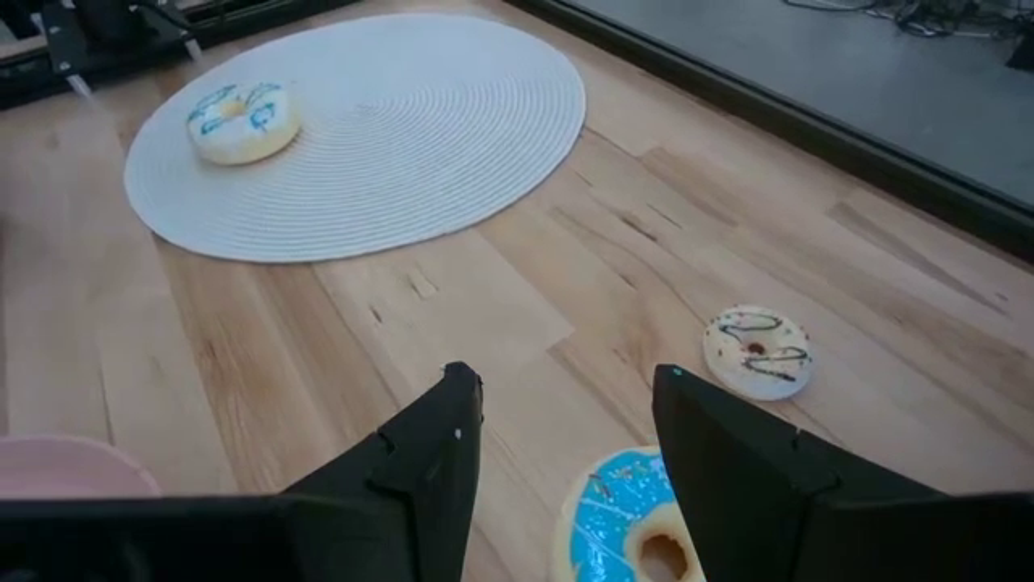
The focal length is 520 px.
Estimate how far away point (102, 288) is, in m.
0.319
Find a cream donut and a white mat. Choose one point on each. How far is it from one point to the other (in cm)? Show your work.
Cream donut: at (243, 120), depth ≈ 38.0 cm
White mat: at (404, 131), depth ≈ 41.1 cm
Offset across the image ≈ 11.2 cm
Depth offset = 41.1 − 38.0 = 3.1 cm
Straight-line distance = √(offset across the image² + depth offset²) = √(11.2² + 3.1²) = 11.6 cm
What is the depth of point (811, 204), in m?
0.329
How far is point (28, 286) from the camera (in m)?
0.324
